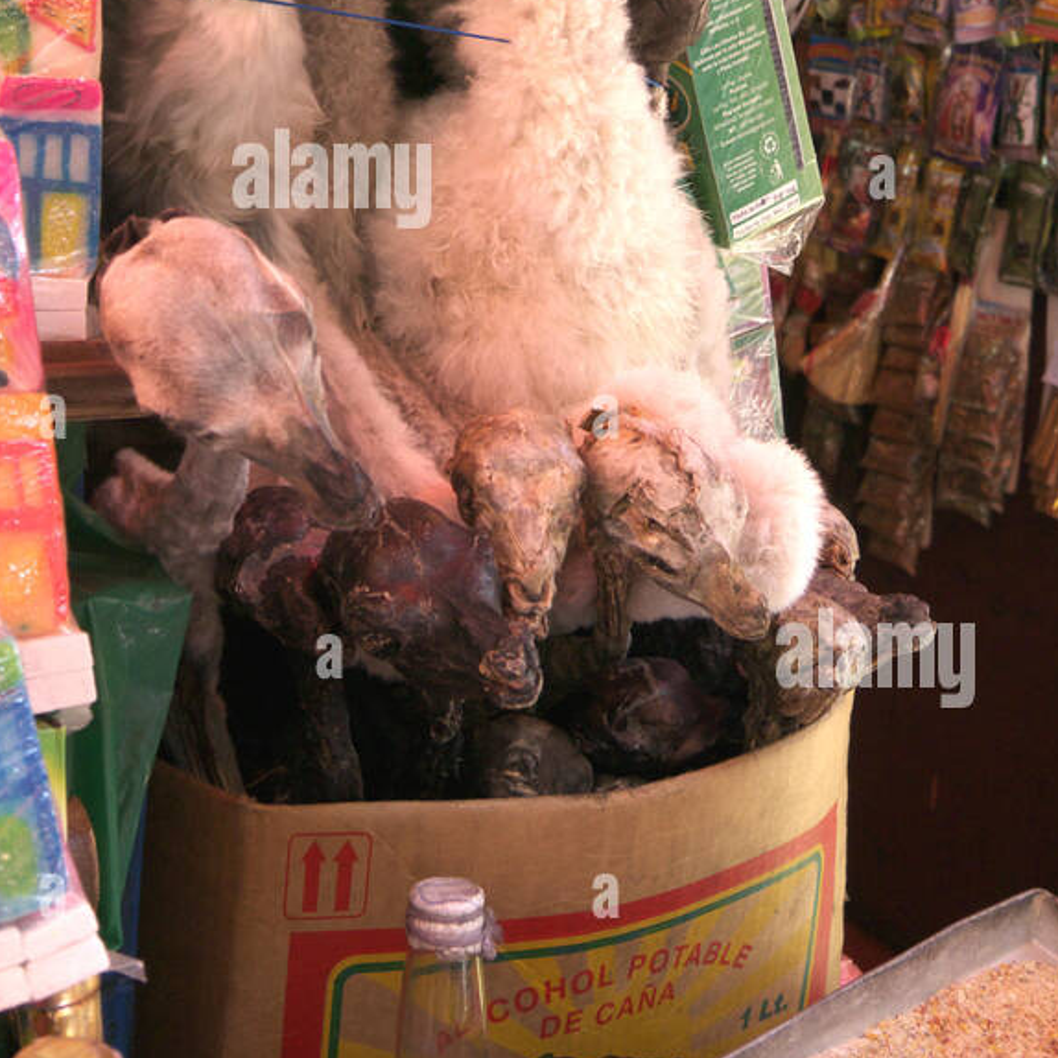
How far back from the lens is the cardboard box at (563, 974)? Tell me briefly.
The depth is 1.053 m.
